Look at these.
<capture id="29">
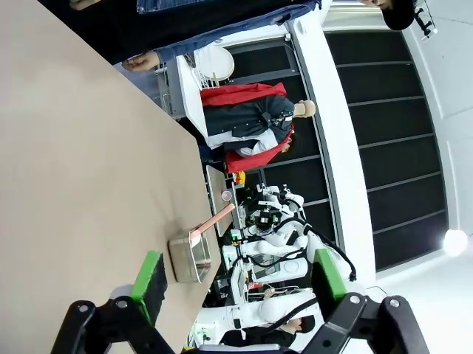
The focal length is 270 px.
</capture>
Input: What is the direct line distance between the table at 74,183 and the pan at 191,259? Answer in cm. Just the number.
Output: 33.5
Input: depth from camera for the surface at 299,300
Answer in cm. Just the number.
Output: 102.6
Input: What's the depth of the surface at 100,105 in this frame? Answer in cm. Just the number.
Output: 38.9
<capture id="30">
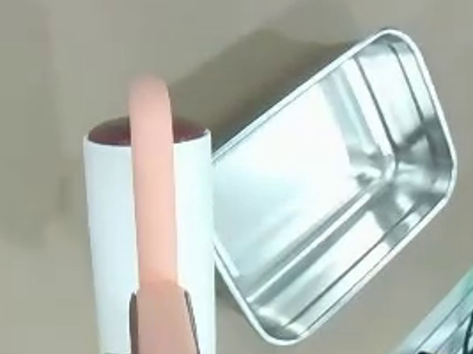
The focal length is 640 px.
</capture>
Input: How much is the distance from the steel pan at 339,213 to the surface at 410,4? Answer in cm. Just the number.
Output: 16.8
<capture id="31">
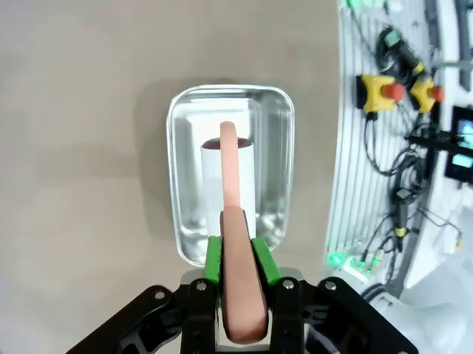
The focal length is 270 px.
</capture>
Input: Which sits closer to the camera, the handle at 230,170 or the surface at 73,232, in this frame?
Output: handle at 230,170
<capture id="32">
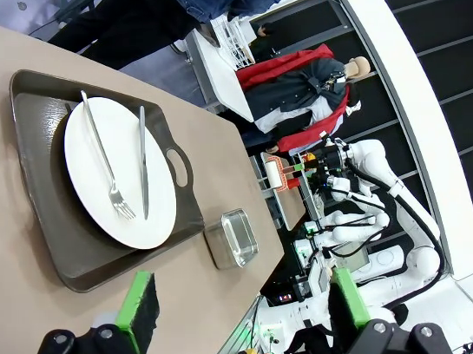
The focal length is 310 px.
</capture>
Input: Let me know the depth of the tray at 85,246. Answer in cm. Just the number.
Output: 36.7
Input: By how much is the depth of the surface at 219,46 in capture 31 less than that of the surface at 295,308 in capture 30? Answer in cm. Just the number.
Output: 11.5
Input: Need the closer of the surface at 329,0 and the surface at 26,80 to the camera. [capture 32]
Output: surface at 26,80
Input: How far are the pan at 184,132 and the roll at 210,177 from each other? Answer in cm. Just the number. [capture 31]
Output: 9.6
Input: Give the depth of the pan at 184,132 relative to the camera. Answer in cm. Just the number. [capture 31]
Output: 28.9
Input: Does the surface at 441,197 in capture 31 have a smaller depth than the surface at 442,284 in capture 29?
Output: yes
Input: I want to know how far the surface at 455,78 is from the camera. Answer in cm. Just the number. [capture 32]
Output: 373.0
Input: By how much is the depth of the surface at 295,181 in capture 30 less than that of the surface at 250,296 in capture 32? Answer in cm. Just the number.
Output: 36.3
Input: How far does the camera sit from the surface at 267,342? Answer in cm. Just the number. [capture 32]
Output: 105.5
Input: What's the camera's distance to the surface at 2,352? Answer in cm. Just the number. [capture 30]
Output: 33.2
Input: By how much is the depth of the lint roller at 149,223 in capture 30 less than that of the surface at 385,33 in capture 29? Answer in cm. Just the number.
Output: 407.3
